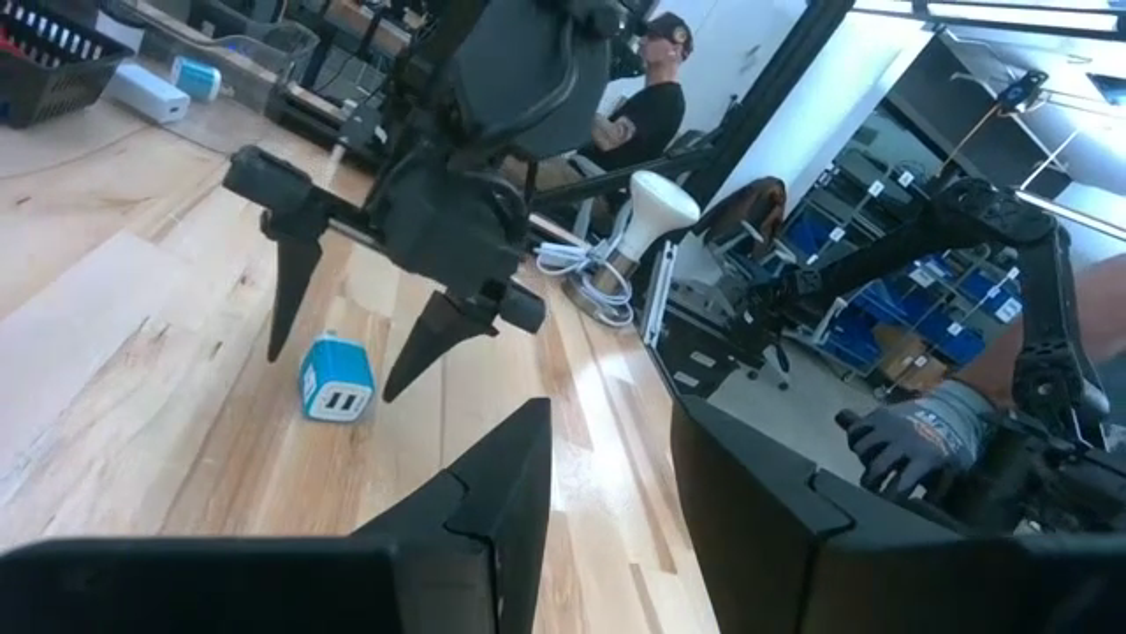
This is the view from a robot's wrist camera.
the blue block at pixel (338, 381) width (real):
4 cm
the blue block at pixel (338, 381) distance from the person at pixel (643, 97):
216 cm
